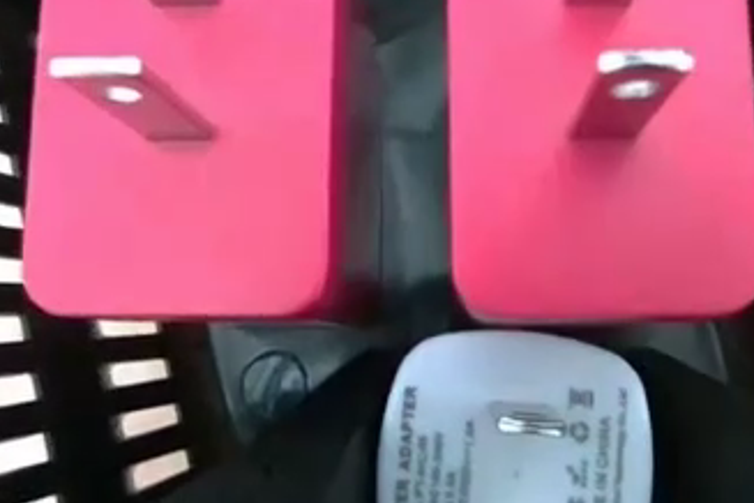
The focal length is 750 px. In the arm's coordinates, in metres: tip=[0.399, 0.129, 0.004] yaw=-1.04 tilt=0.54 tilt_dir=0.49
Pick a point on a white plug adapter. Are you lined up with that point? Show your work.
White plug adapter: at (515, 474)
Spot straight below the gripper: (504, 372)
Offset right in the image ≈ -0.003 m
Offset up in the image ≈ -0.011 m
Image right, in the arm's axes = (cos(yaw), sin(yaw)) = (cos(-1.04), sin(-1.04)) = (0.506, -0.862)
Image up, in the arm's axes = (-sin(yaw), cos(yaw)) = (0.862, 0.506)
Move = offset right × image right + offset up × image up = -0.003 × (0.506, -0.862) + (-0.011) × (0.862, 0.506) = (-0.011, -0.003) m
Target = tip + move = (0.399, 0.129) + (-0.011, -0.003) = (0.388, 0.126) m
Length of the move = √((-0.011)² + (-0.003)²) = 0.011 m
Lined up (within 0.02 m)? 0.011 < 0.02, so yes
